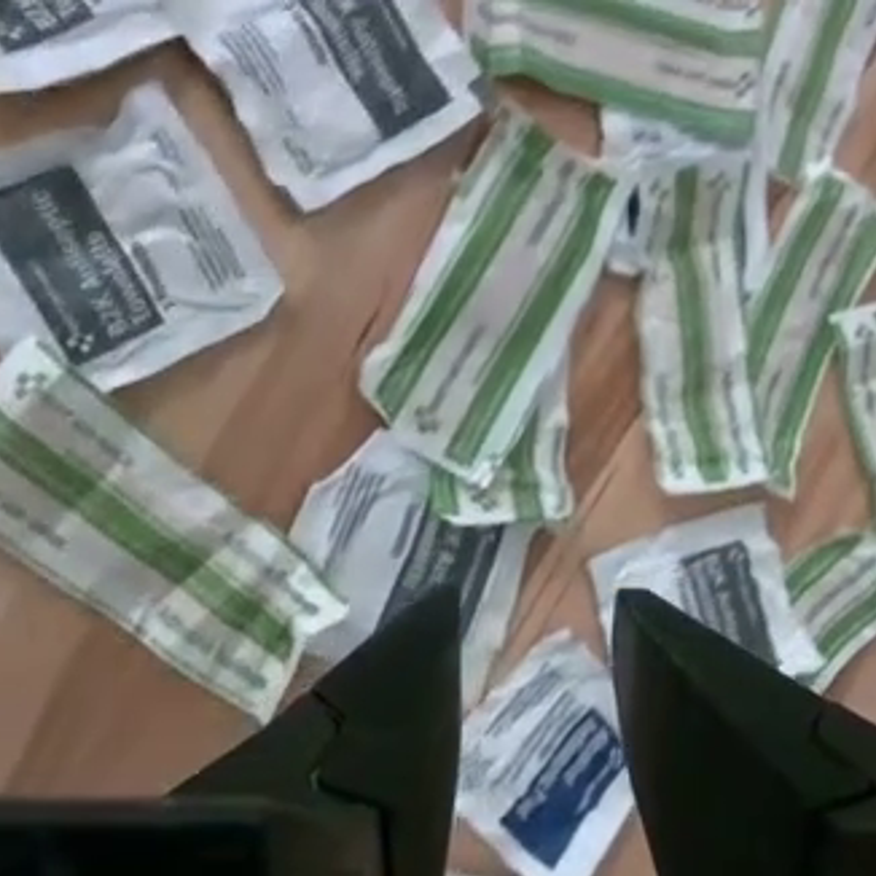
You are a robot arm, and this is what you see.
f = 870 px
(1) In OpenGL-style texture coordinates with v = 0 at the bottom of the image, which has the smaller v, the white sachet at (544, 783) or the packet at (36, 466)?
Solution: The white sachet
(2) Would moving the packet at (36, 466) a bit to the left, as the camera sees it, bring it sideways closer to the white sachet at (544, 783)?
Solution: No
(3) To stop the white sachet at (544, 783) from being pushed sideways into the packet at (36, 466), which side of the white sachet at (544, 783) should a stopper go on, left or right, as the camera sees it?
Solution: Left
